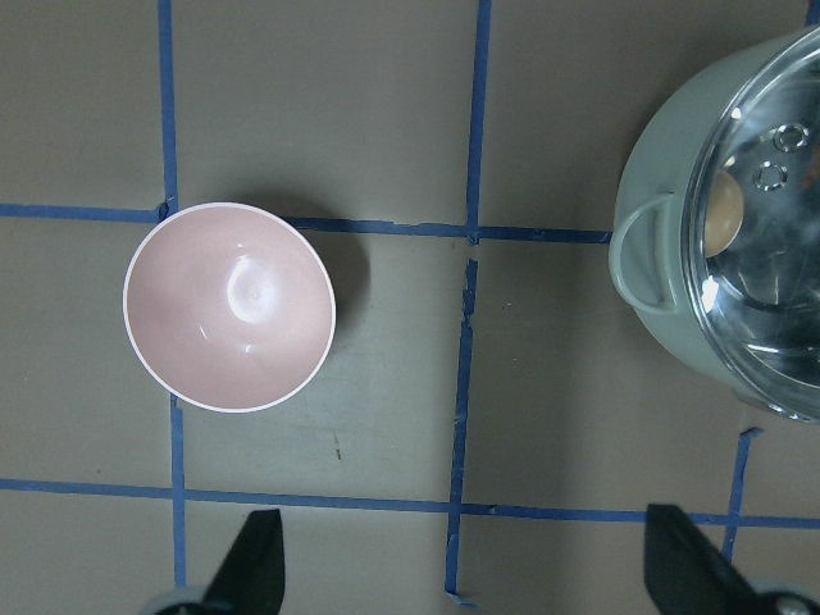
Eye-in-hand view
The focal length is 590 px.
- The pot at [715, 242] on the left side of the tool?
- No
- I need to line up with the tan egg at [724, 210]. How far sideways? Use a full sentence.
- The lateral move that lines the hand up with the tan egg at [724, 210] is 190 mm right.
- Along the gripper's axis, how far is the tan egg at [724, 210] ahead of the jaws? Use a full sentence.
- Counting only the direction the gripper points, the tan egg at [724, 210] is ahead of the jaw tips by 244 mm.
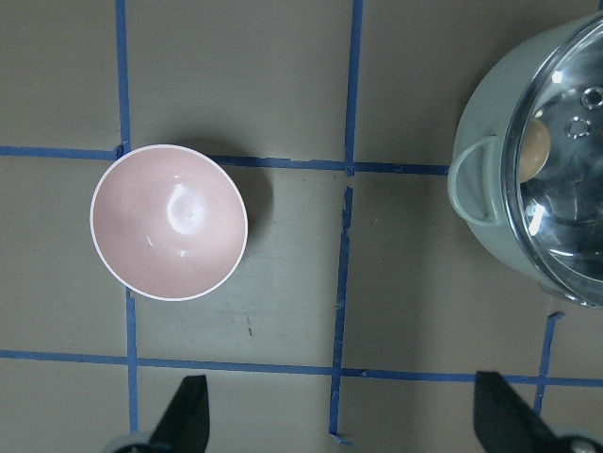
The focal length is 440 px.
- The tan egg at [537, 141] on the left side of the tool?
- No
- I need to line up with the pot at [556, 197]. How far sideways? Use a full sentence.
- The lateral move that lines the hand up with the pot at [556, 197] is 233 mm right.
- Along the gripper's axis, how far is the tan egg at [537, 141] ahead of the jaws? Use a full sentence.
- Counting only the direction the gripper points, the tan egg at [537, 141] is ahead of the jaw tips by 241 mm.
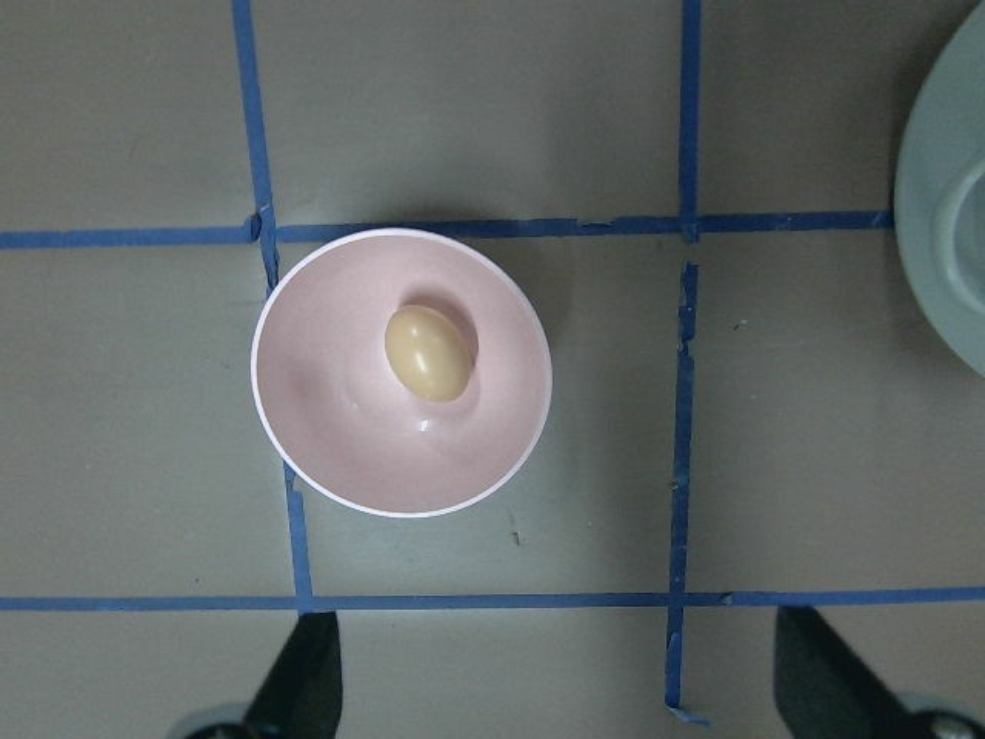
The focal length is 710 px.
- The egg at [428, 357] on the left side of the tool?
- Yes
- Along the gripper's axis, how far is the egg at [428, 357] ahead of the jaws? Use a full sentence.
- Counting only the direction the gripper points, the egg at [428, 357] is ahead of the jaw tips by 232 mm.
